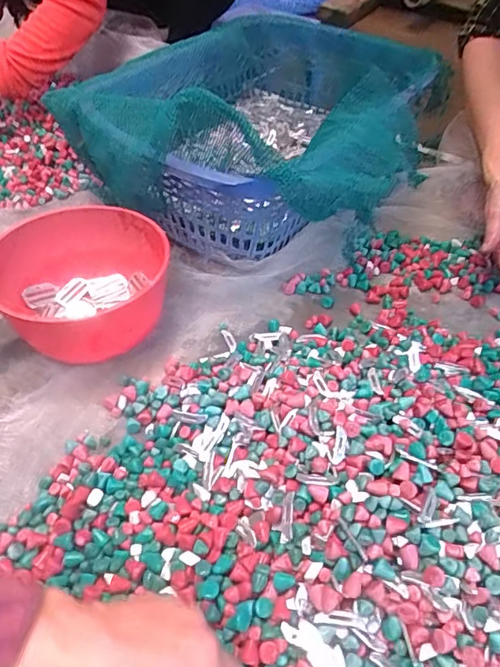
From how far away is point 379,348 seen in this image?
0.573 metres

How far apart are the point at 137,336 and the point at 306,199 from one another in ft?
0.781

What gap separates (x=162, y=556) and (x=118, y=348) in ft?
0.722

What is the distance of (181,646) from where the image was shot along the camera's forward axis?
0.946ft

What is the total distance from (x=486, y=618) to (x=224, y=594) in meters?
0.184

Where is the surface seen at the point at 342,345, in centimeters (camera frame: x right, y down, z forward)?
(10.2, 1.3, 56.7)

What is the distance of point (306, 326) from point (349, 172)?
7.05 inches

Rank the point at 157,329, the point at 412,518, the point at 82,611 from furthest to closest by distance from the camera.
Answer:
the point at 157,329 → the point at 412,518 → the point at 82,611

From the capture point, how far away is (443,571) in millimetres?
369

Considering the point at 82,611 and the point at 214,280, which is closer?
the point at 82,611

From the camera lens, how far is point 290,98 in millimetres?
949

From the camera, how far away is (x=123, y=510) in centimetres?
44.3

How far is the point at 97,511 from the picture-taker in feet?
1.448

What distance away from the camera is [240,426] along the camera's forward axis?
1.558ft

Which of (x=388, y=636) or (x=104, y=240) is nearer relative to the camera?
(x=388, y=636)

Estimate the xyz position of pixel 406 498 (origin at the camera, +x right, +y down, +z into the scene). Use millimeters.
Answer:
(124, 131, 409)

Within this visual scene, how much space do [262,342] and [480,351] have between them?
0.244 meters

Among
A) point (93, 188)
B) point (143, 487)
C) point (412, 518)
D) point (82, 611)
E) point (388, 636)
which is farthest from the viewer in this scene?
point (93, 188)

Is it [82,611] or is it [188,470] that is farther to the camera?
[188,470]

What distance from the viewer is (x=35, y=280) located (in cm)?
60.6

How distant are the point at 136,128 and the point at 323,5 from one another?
61.28 inches

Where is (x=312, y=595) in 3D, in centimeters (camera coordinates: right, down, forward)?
(4.6, 19.2, 37.8)

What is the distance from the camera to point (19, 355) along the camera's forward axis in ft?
1.864
